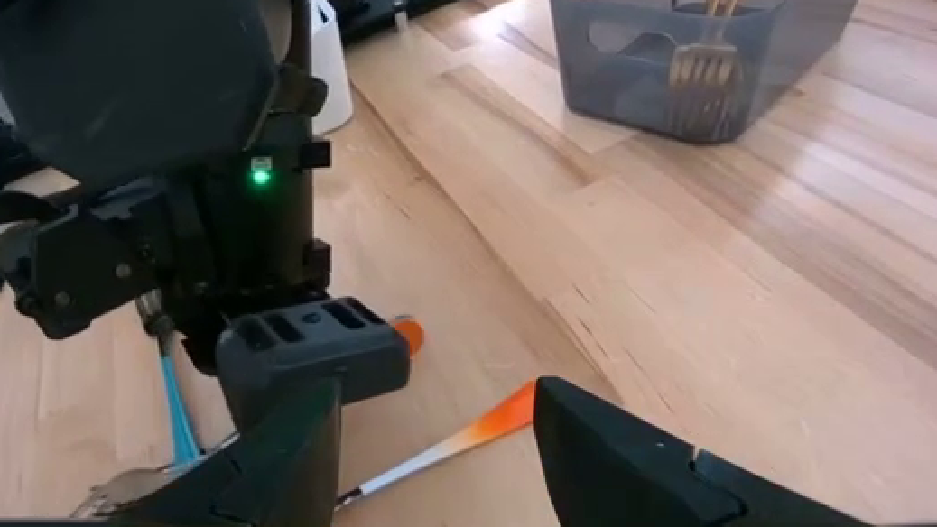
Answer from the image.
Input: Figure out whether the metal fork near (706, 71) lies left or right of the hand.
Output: Looks like right.
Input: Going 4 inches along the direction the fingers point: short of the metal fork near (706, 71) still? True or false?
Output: True
